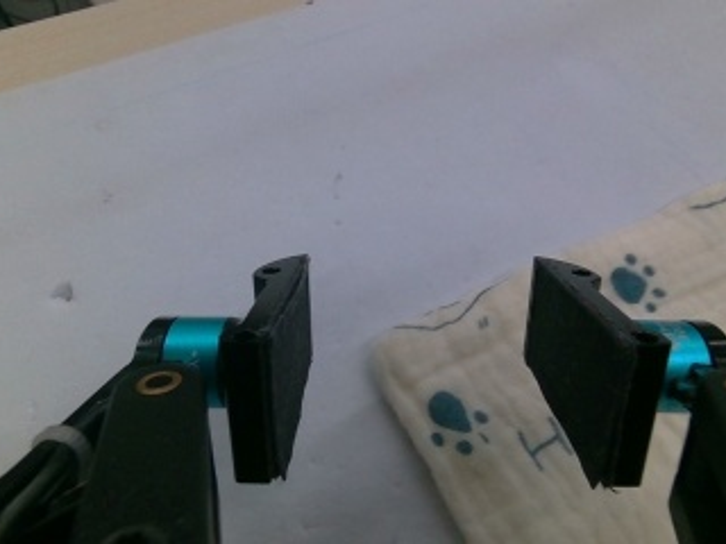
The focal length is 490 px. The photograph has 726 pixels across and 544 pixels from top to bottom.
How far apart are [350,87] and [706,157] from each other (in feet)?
0.41

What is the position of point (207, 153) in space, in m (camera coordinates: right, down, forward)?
(-0.051, -0.039, 0.161)

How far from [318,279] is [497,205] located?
0.06 m

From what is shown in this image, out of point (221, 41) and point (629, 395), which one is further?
point (221, 41)

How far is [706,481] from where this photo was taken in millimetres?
63

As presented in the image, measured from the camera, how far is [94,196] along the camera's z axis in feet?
0.50

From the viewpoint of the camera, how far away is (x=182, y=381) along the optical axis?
0.07 meters

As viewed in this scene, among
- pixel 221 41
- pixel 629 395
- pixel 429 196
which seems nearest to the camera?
pixel 629 395

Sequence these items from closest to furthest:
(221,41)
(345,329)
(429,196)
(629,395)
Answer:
(629,395) → (345,329) → (429,196) → (221,41)

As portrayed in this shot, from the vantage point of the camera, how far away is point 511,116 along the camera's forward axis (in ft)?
0.56

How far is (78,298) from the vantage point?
0.439 feet

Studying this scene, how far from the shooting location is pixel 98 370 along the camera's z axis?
124mm

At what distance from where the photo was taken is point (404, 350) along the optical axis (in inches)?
4.99

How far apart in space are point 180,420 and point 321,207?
0.10m

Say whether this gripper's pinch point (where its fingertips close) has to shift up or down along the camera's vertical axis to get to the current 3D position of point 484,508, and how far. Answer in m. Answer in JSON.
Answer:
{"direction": "down", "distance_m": 0.045}

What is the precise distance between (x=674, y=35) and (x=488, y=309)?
155 millimetres

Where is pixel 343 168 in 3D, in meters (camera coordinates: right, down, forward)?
(-0.006, -0.033, 0.158)

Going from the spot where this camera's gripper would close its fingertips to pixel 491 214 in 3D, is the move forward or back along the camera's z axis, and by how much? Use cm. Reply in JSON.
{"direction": "forward", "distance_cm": 3.6}

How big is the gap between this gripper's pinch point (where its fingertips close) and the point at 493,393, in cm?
3.1

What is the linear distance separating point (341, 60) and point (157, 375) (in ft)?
0.49

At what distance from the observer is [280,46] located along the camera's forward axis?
189 millimetres

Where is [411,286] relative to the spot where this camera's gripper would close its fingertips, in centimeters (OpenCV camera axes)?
(0.2, -0.3, 2.3)

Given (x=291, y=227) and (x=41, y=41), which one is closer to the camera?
(x=291, y=227)

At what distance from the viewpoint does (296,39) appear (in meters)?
0.19

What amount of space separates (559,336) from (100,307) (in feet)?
0.38

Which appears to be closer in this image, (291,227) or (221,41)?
(291,227)

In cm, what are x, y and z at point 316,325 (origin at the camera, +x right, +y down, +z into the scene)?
(-1.2, 1.4, 13.0)
